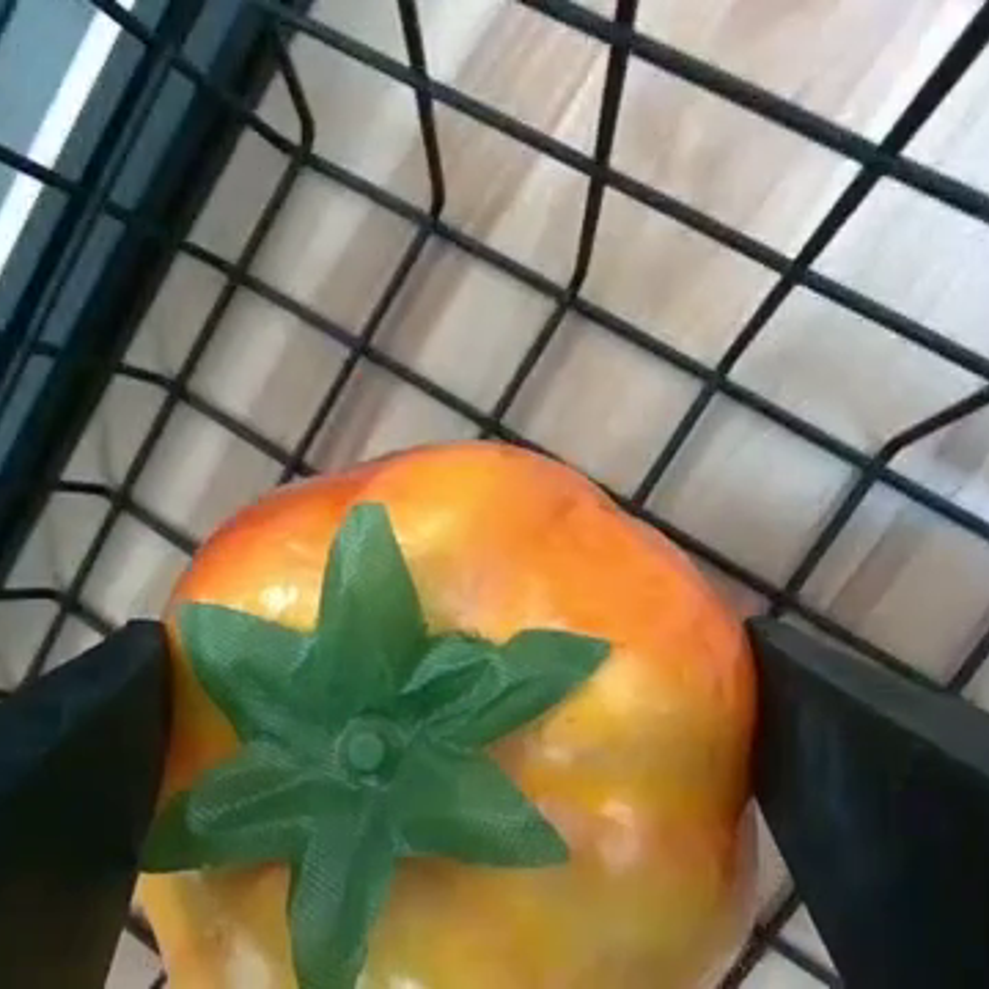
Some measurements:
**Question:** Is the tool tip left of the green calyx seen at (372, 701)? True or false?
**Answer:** false

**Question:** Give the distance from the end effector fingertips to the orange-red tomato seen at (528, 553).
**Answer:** ~21 mm

